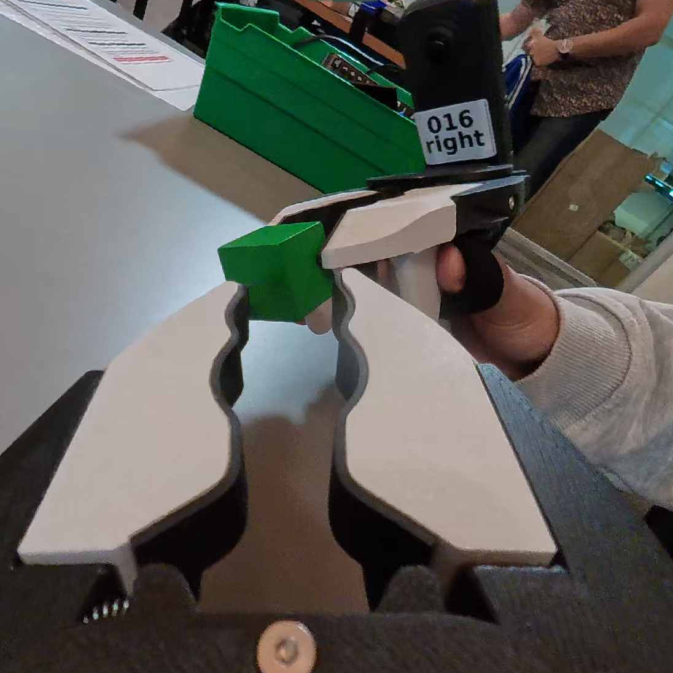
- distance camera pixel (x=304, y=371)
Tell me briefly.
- Around 273 millimetres.
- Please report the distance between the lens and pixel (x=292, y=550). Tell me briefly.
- It's 190 millimetres away.
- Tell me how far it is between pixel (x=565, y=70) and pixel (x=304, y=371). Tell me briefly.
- The distance is about 2135 millimetres.
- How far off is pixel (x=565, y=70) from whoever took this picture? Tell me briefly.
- Maybe 1921 millimetres.
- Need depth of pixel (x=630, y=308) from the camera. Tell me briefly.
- Roughly 303 millimetres from the viewpoint.
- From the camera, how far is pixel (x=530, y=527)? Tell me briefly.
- The camera is 69 millimetres from pixel (x=530, y=527).
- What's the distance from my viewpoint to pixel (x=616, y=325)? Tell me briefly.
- It's roughly 295 millimetres from the lens.
